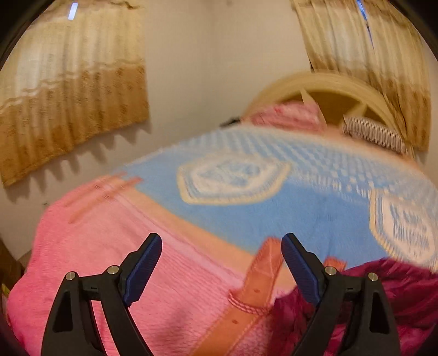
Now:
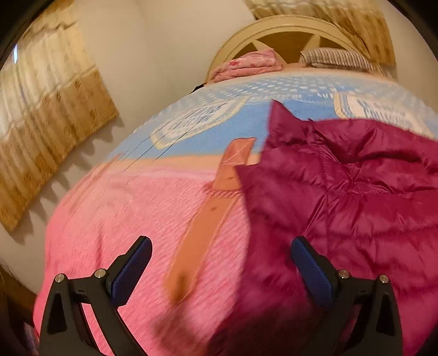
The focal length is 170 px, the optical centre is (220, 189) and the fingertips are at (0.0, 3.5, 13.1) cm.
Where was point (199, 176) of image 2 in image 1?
[226, 275]
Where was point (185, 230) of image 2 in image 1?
[203, 334]
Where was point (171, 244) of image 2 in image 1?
[189, 343]
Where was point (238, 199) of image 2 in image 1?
[260, 320]
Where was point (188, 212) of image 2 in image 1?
[208, 316]
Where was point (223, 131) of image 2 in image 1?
[259, 216]
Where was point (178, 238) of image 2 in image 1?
[196, 339]
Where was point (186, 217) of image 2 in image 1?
[206, 320]
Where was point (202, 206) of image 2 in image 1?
[224, 314]
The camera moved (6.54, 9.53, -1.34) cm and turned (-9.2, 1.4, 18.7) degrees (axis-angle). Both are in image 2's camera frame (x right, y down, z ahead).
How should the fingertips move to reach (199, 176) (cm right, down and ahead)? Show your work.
In image 1: (226, 275)
Lens distortion: too large to triangulate
Depth ≈ 24.3 cm
Right of the camera = (x − centre x) × depth / focal length = (199 − 220) × 24.3 / 170 = -3.0 cm
Down from the camera = (y − centre y) × depth / focal length = (176 − 189) × 24.3 / 170 = -1.9 cm
Offset = (right, down, depth) − fingertips = (-3.0, -1.9, 24.3) − (0.0, 3.5, 13.1) = (-3.0, -5.4, 11.2) cm
Between the fingers? no
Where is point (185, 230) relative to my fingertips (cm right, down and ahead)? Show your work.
In image 1: (203, 334)
Lens distortion: too large to triangulate
Depth ≈ 17.7 cm
Right of the camera ≈ -3.8 cm
Down from the camera ≈ 4.5 cm
Offset = (right, down, depth) − fingertips = (-3.8, 4.5, 17.7) − (0.0, 3.5, 13.1) = (-3.8, 1.0, 4.6) cm
Between the fingers? no
